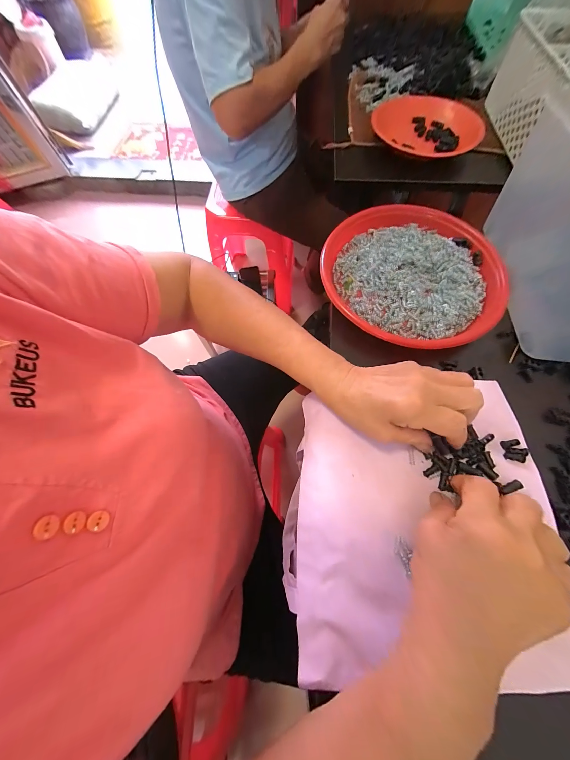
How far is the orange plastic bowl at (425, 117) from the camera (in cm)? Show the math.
Endpoints: (370, 123), (485, 128)
Actual size ≈ 21.8 cm
Size in the image = √((485 − 370)² + (128 − 123)²) = 115 px
Focal length ≈ 250 px
Distance = focal length × actual size / size in the image = 250 × 21.8 / 115 = 47.4 cm
